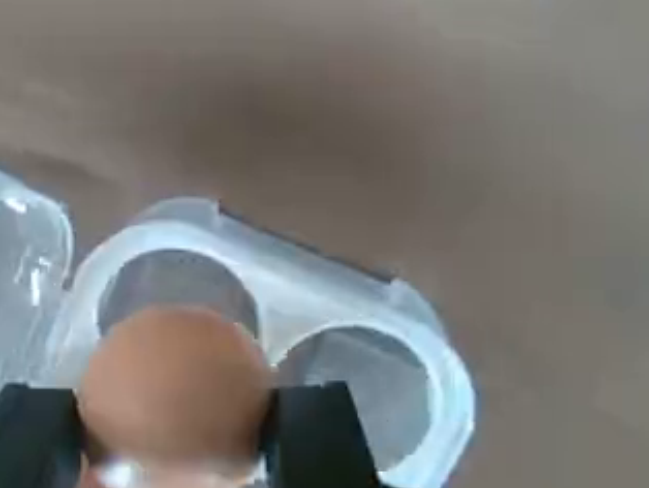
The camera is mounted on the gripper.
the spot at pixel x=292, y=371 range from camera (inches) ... 9.0
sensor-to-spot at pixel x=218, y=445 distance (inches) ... 5.1
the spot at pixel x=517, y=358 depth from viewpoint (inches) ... 9.3
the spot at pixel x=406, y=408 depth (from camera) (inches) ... 9.0
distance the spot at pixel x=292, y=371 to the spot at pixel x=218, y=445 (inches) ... 3.9
